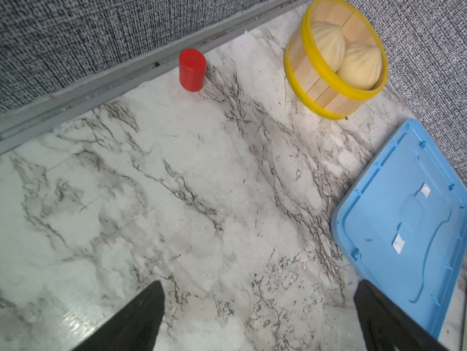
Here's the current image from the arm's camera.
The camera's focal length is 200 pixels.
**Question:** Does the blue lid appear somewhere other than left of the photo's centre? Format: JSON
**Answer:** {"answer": "yes"}

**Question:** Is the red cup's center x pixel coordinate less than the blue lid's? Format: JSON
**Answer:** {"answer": "yes"}

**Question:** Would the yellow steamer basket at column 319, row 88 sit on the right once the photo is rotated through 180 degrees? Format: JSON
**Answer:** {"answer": "no"}

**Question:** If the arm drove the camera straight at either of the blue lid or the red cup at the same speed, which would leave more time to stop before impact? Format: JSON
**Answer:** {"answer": "the blue lid"}

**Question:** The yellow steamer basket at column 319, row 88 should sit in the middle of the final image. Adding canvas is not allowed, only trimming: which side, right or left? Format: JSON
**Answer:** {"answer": "left"}

